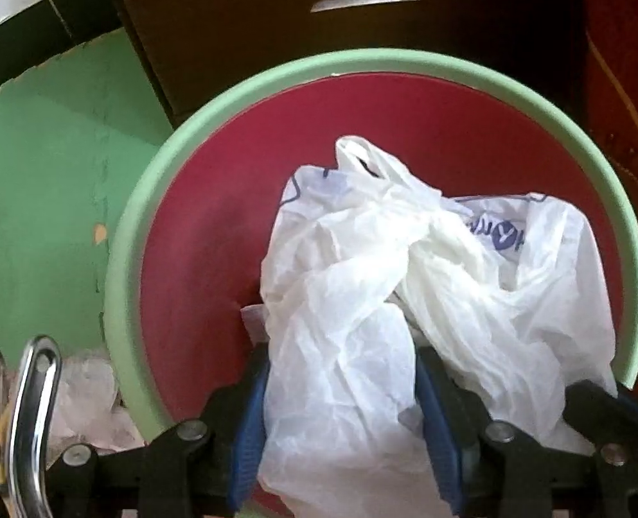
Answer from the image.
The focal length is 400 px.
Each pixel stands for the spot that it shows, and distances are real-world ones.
straight-line distance the point at <140, 27> to the point at <563, 438> - 35.8 centimetres
distance camera to the point at <624, 49> - 22.7 centimetres
distance from camera to the point at <140, 27> - 24.6 centimetres
viewer distance to the point at <563, 438> - 10.4 centimetres
the point at <469, 245> depth (from camera) - 11.0 centimetres
distance from camera to the point at <186, 451> - 7.3 centimetres
range to the point at <331, 269> - 10.1 centimetres
depth of the point at <88, 237> - 43.2 centimetres
